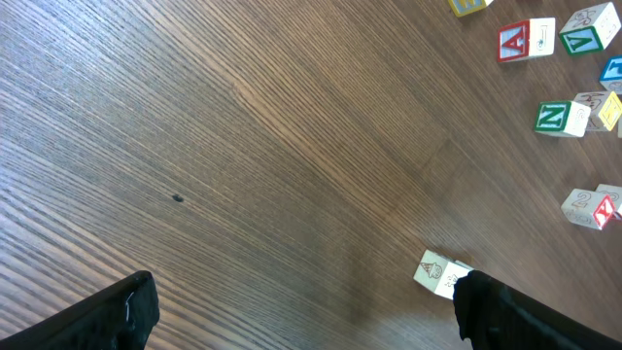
Along the viewing direction, how far away is the pale wooden cube seen at x=439, y=272?
[1] 27 cm
[2] 58 cm
[3] 127 cm
[4] 277 cm
[1]
How much space is there between your fingertips and the plain-faced cube seen at x=588, y=207?
[1] 67 cm
[2] 38 cm
[2]
Align with the pale wooden cube seen at x=439, y=272: left or right?
[1] right
[2] left
[1]
